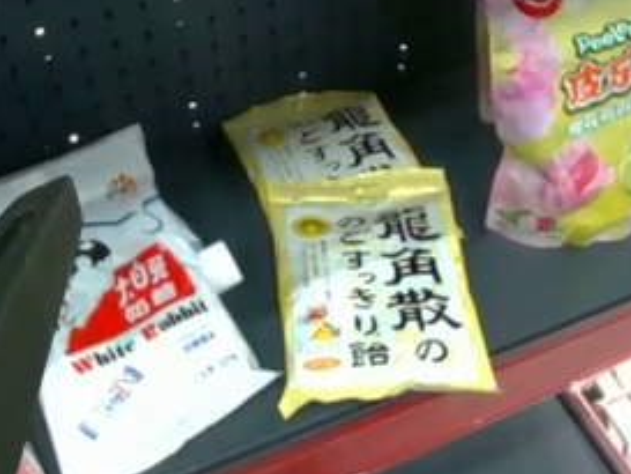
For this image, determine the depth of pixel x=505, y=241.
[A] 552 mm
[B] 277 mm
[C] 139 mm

[A]

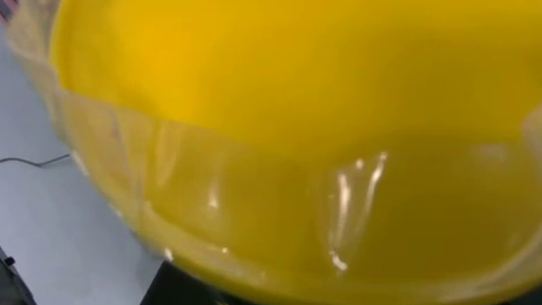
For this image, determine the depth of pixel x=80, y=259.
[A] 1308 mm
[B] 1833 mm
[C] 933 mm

[A]

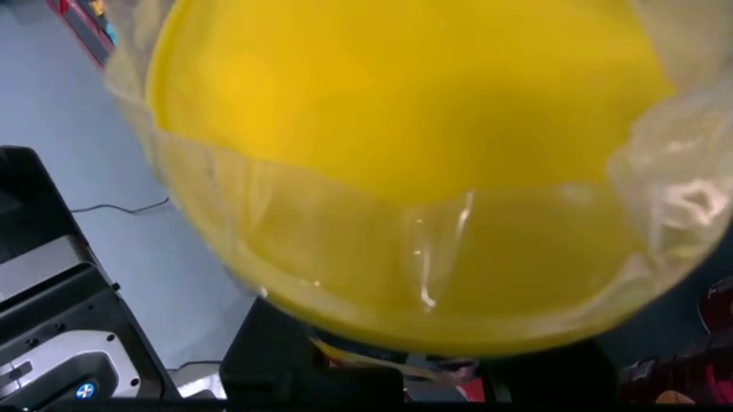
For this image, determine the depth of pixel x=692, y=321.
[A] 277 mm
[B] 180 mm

[A]

